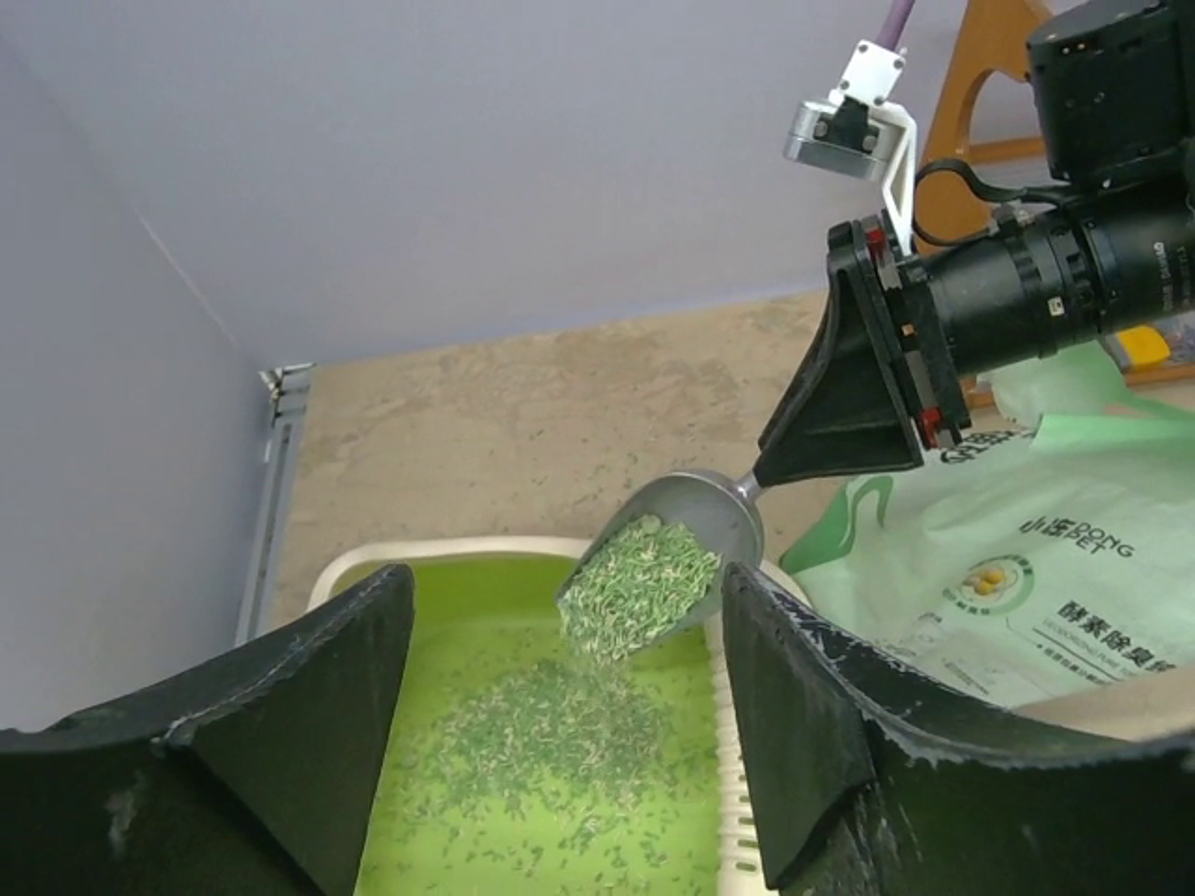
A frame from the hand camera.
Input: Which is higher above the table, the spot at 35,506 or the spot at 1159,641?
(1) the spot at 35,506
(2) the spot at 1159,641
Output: 1
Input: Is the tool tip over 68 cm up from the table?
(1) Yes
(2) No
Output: 2
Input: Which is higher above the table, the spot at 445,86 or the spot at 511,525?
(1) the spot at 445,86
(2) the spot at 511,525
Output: 1
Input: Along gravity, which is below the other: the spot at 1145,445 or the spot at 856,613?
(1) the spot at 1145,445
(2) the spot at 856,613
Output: 2
